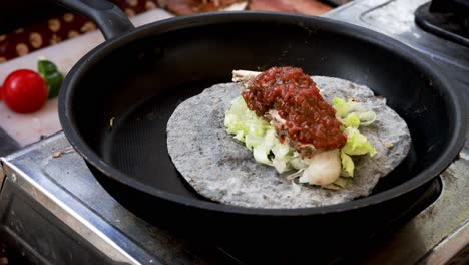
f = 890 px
Query: Along whichever side is longest, how long is the raw tortilla on pan? (Unit: cm) No need to be exact.
Result: 17
Query: In the real world, how wide is the red salsa? (Unit: cm) No need to be exact.
Result: 4
Query: What distance separates the raw tortilla on pan from the camera? (Unit: cm) No need to be exact.
Result: 62
